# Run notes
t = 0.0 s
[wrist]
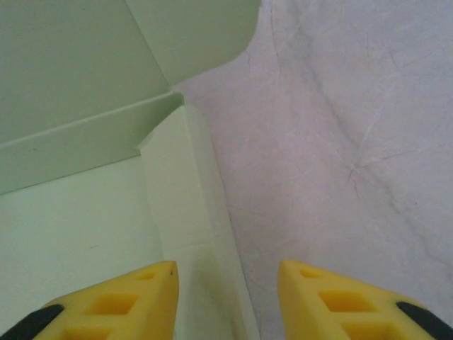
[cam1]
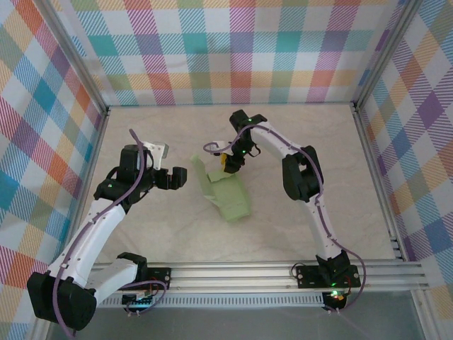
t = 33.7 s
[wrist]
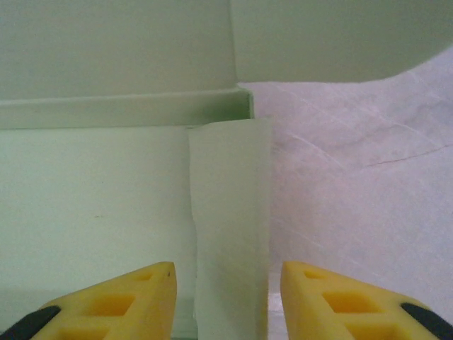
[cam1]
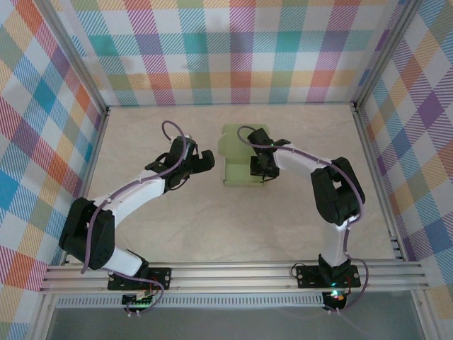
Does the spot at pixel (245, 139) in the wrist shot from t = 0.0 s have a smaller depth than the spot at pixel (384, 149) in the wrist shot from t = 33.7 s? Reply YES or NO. NO
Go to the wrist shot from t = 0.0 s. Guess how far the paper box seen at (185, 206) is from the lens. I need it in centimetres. 10.1 cm
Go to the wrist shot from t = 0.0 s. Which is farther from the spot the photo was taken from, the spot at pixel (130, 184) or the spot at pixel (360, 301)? the spot at pixel (130, 184)
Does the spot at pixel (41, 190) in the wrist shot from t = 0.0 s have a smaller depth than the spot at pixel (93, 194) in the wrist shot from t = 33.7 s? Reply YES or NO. NO
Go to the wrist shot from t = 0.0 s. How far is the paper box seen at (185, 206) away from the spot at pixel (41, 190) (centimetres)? 9.9 cm
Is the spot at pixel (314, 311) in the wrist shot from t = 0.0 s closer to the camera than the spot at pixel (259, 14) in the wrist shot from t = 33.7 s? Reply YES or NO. YES
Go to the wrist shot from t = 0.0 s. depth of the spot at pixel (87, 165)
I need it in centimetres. 14.1 cm
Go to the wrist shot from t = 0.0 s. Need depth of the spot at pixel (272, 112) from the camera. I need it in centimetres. 14.1 cm
